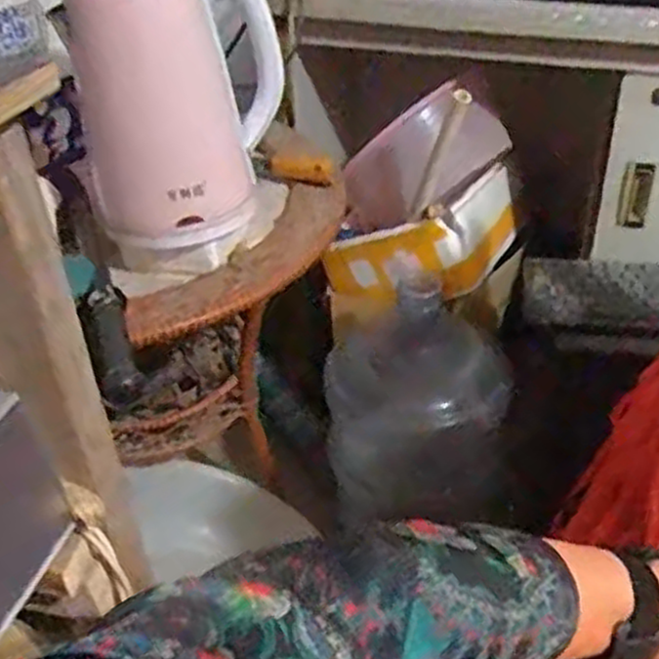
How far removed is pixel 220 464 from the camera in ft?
3.70

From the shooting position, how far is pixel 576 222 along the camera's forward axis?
1259mm

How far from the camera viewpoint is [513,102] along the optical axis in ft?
3.90

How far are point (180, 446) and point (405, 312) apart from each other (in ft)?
1.19

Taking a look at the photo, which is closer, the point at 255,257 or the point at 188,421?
the point at 255,257

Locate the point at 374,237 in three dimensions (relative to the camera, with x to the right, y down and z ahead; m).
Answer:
(0.068, -0.130, 1.131)

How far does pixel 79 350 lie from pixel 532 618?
0.44 metres

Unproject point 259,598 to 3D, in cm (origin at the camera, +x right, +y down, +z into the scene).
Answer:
(-2.4, 9.5, 27.2)

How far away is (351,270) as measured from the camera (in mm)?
1106

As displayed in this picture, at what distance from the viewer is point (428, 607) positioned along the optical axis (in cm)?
30.9

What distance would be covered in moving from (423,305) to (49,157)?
0.57 meters

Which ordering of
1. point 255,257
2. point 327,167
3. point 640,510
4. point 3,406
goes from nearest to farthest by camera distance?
point 640,510, point 3,406, point 255,257, point 327,167

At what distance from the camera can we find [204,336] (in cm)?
127.5

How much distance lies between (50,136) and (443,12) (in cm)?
56.3

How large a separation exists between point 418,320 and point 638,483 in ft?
1.83

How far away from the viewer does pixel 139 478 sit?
3.494 feet

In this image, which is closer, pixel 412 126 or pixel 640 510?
pixel 640 510

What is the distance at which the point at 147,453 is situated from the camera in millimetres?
1069

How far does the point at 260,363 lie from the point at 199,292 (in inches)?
11.92

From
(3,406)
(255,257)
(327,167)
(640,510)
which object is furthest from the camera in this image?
(327,167)

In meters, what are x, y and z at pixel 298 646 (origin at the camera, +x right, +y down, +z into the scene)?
(-0.010, 0.111, 0.268)

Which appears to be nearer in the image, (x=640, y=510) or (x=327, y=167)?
(x=640, y=510)

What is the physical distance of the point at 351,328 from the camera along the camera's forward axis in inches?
43.16
